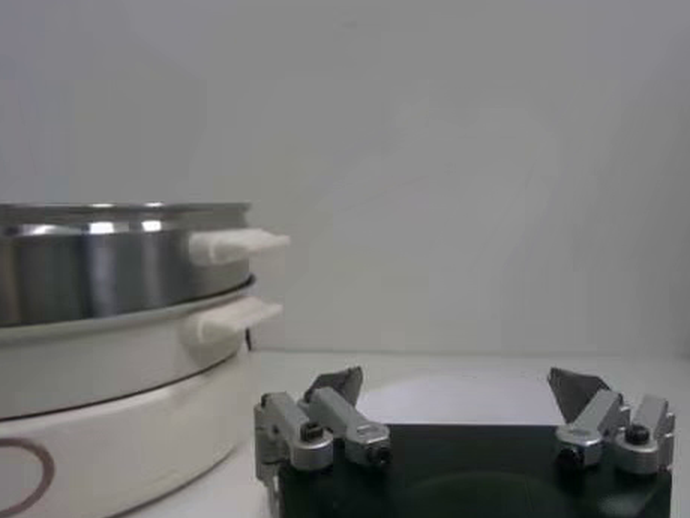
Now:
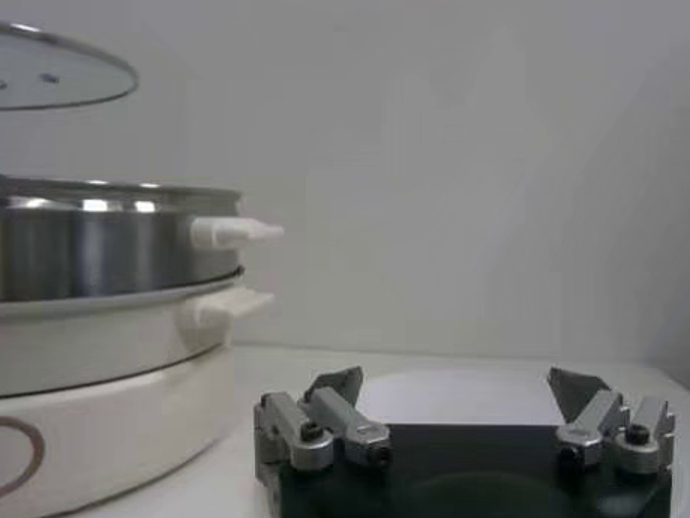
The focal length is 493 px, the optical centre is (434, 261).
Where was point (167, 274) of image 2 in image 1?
[173, 290]
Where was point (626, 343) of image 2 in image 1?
[661, 340]
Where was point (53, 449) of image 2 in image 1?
[62, 467]
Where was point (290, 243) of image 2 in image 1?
[312, 250]
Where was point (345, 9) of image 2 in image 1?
[355, 12]
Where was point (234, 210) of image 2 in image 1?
[242, 221]
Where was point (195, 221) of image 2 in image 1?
[193, 238]
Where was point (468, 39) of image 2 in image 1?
[481, 33]
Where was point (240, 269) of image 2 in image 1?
[252, 279]
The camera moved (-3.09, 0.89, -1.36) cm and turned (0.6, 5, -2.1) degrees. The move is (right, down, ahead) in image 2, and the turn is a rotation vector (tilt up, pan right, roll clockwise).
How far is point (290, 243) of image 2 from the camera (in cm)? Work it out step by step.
Match in image 1: (312, 250)
Lens distortion: small
Without the rotation = (312, 250) rotated by (-0.6, -5, 2.1) degrees = (266, 250)
Shift in x = 266 - 290 = -24 px
Pixels from centre = 266 - 434 = -168 px
Depth = (focal length * move right - pixels from centre * move ahead) / shift = (493 * (-3.09) - (-168) * (-1.36)) / (-24) = (-1523.37 - 228.48) / (-24) = -1751.85 / (-24) = 73.0 cm
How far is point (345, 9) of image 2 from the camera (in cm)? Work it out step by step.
Match in image 1: (355, 12)
Lens distortion: small
Without the rotation = (355, 12) rotated by (-0.6, -5, 2.1) degrees = (320, 11)
Shift in x = 320 - 345 = -25 px
Pixels from centre = 320 - 434 = -114 px
Depth = (focal length * move right - pixels from centre * move ahead) / shift = (493 * (-3.09) - (-114) * (-1.36)) / (-25) = (-1523.37 - 155.04) / (-25) = -1678.41 / (-25) = 67.1 cm
